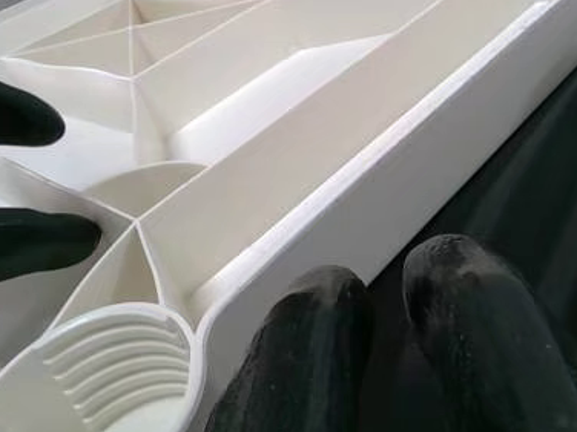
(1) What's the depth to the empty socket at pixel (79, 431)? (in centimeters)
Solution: approximately 13.6 centimeters
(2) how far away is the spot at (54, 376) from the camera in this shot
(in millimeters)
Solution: approximately 129 millimeters
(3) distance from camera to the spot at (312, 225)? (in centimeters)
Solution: approximately 14.2 centimeters
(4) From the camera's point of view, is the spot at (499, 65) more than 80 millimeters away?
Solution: yes
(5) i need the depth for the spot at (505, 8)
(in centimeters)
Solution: approximately 25.7 centimeters
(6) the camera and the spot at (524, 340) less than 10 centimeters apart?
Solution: yes
